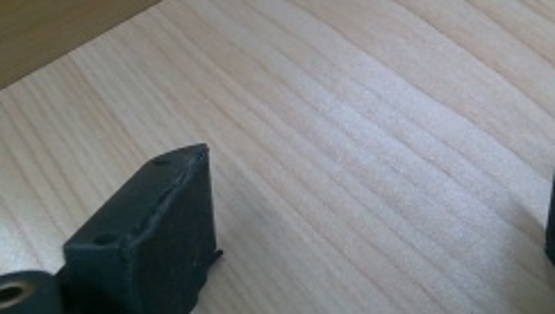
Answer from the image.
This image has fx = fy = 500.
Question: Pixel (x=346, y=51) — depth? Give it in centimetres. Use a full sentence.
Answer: Seen from the camera, pixel (x=346, y=51) lies at a depth of 12.7 cm.

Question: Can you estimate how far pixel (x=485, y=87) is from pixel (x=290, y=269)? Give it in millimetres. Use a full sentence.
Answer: As the crow flies, pixel (x=290, y=269) to pixel (x=485, y=87) is 65 mm.

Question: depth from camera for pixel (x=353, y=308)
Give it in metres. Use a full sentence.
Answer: The distance between the lens and pixel (x=353, y=308) is 0.096 m.

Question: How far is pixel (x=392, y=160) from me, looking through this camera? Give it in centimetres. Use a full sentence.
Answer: Pixel (x=392, y=160) appears at a camera distance of 11.1 cm.

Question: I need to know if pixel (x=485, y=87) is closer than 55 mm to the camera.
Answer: nope

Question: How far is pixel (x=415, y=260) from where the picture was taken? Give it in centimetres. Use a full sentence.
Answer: Looking through the camera, pixel (x=415, y=260) is about 9.9 cm away.

